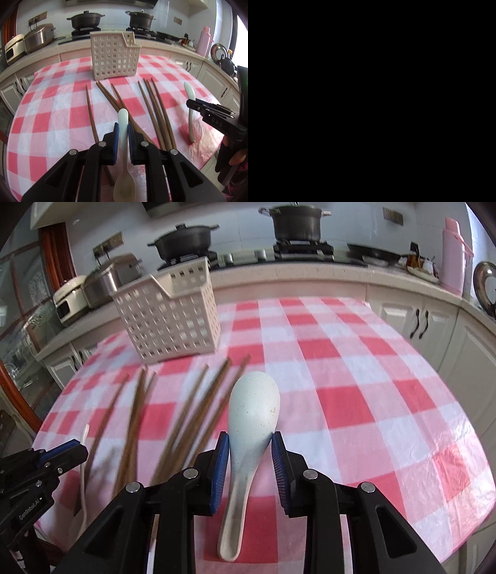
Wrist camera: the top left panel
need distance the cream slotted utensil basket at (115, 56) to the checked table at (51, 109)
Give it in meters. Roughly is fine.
Approx. 0.23 m.
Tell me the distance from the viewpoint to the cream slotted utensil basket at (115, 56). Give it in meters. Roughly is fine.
Approx. 0.25 m.
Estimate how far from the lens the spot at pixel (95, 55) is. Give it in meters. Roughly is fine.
Approx. 0.23 m.
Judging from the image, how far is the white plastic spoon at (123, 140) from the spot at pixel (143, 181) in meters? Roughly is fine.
Approx. 0.08 m.
